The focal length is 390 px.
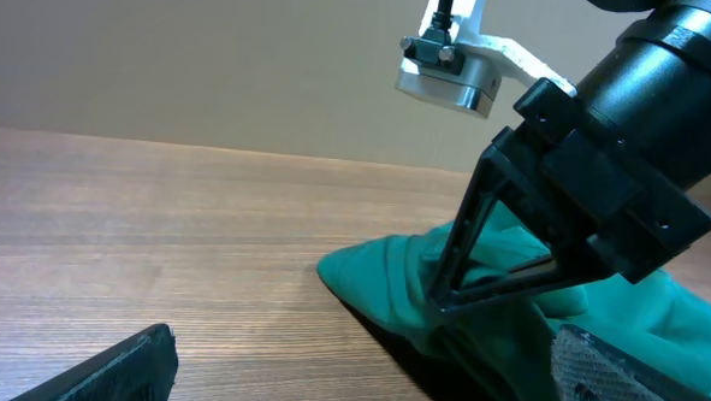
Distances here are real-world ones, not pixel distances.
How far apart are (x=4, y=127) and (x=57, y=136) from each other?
72 mm

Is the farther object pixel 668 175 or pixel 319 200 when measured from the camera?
pixel 319 200

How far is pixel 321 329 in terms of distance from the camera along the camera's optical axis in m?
0.324

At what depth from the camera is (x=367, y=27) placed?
0.540 meters

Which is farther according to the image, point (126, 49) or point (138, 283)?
point (126, 49)

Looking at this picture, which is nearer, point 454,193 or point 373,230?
point 373,230

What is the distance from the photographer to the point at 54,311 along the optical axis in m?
0.299

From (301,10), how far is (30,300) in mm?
432

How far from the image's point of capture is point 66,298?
312 millimetres

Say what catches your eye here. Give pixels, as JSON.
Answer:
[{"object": "green cloth", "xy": [391, 277]}]

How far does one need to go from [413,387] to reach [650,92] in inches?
9.68

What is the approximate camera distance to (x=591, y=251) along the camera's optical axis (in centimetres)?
13.7

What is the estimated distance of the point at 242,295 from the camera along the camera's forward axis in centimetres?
34.3

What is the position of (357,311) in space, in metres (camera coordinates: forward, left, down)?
(0.349, -0.002, 0.099)

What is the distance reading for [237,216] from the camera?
44.9cm

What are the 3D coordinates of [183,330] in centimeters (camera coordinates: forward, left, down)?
(30.1, 13.2, 10.0)

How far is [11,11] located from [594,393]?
67.3 cm

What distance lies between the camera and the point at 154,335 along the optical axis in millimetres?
88
